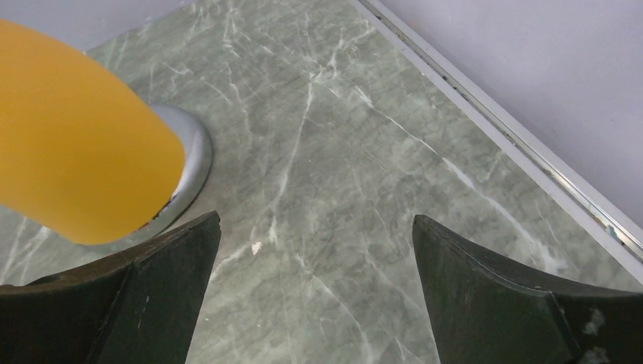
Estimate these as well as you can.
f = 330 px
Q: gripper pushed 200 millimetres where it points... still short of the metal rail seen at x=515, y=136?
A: no
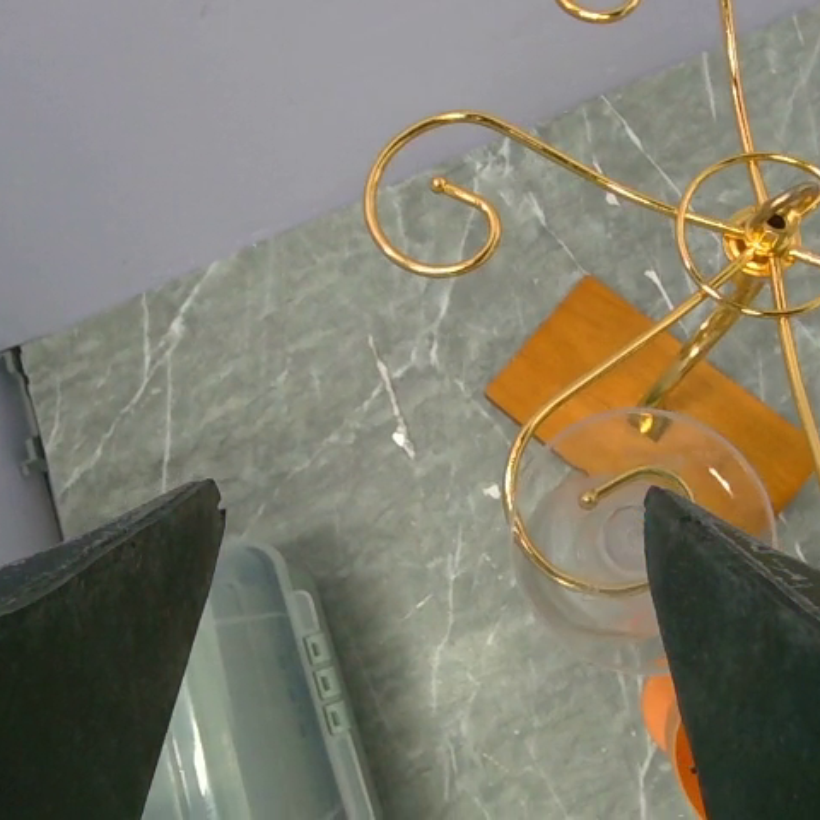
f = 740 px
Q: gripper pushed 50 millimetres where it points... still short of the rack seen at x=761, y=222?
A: yes
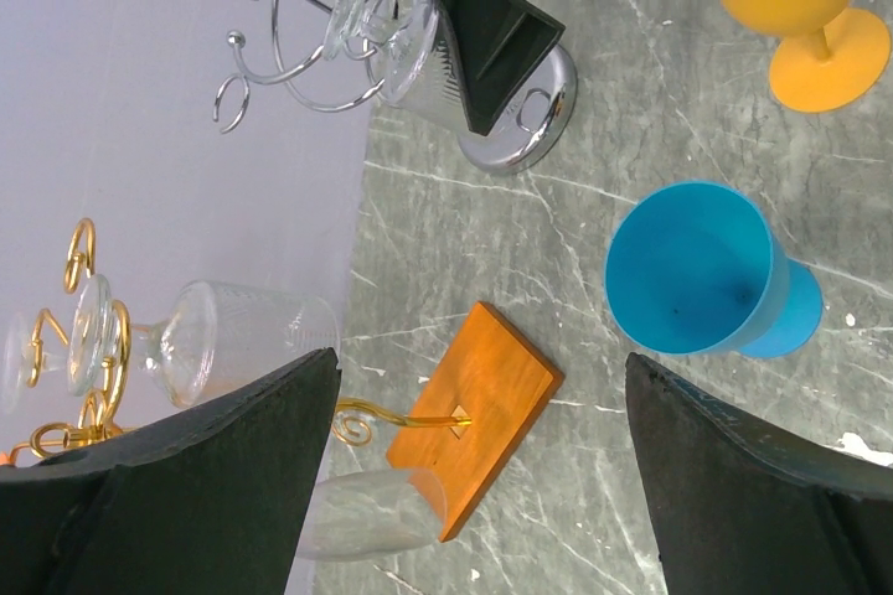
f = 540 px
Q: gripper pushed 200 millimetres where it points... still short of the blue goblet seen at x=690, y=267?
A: no
